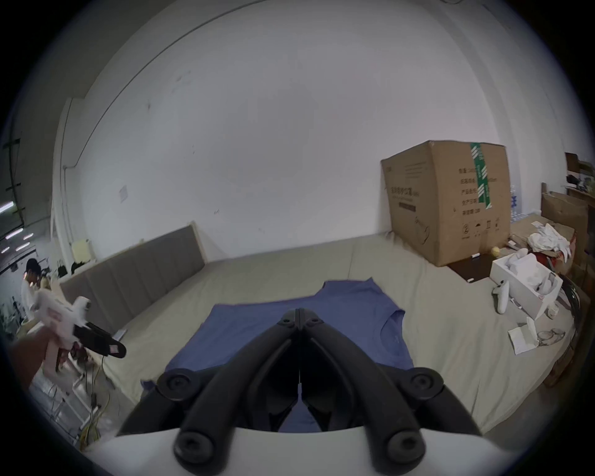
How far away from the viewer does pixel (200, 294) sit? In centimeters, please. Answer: 80.7
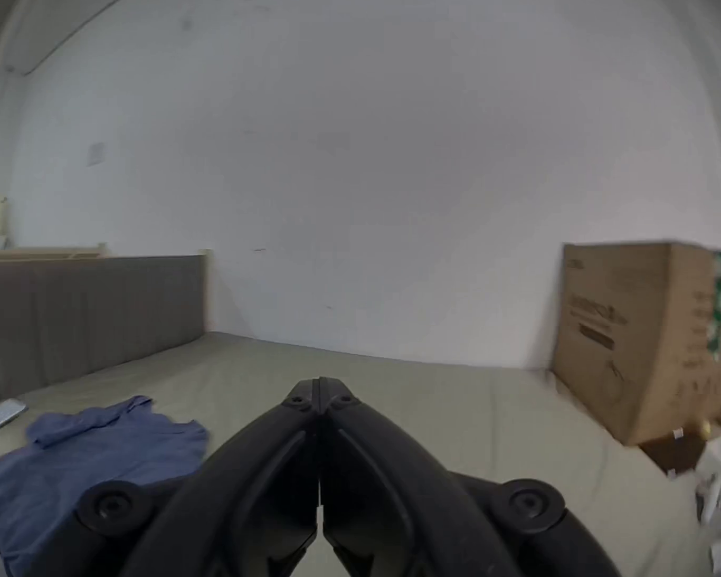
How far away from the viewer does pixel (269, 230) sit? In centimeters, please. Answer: 121.3
